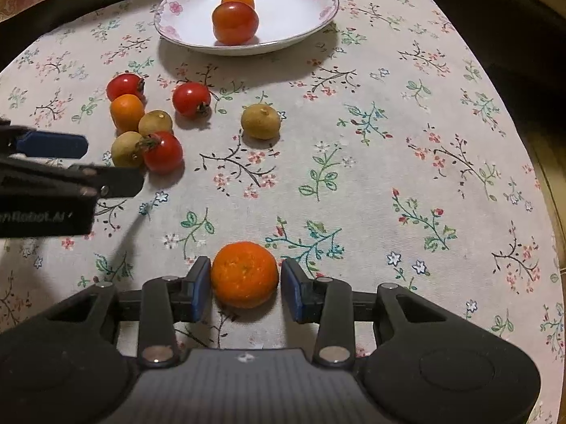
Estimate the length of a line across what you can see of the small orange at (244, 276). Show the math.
Physical size ≈ 3.4 cm
Endpoints: (244, 241), (244, 308)
Size in pixels = 308 − 241 = 67 px
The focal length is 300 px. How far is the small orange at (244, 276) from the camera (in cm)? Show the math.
Distance = focal length × physical size / size in pixels = 300 × 3.4 / 67 = 15.2 cm
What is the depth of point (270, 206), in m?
0.188
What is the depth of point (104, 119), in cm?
24.0
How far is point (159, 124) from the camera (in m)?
0.205
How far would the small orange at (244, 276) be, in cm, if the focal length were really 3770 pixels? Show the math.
Distance = focal length × physical size / size in pixels = 3770 × 3.4 / 67 = 191.3 cm
